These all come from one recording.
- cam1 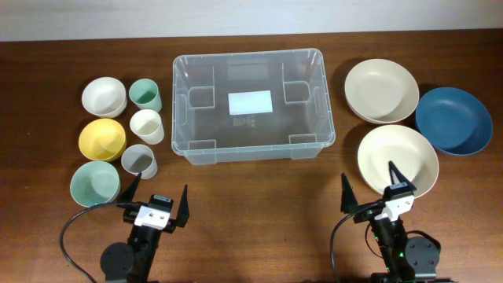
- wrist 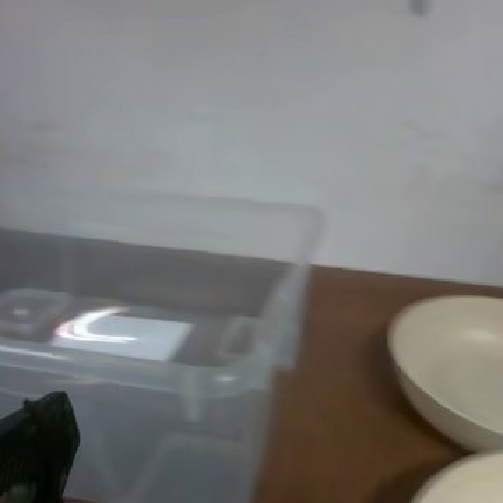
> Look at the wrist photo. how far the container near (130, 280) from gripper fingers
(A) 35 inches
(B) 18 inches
B
